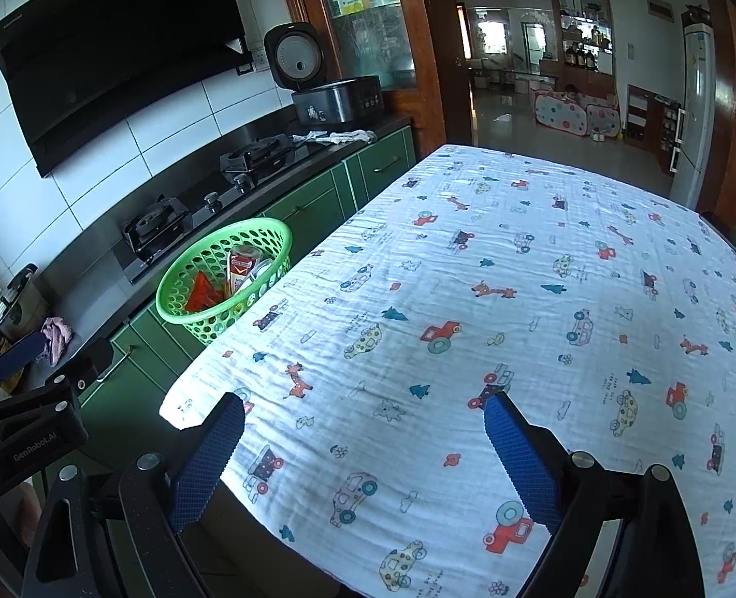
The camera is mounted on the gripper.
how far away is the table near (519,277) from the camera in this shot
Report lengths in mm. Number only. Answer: 364
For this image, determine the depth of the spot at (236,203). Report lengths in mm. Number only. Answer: 766
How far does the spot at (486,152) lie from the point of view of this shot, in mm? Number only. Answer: 650
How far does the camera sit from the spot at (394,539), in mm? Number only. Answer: 195
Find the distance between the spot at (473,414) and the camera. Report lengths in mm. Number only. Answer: 259
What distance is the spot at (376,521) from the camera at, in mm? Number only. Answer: 209
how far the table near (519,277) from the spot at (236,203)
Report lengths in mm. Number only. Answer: 704
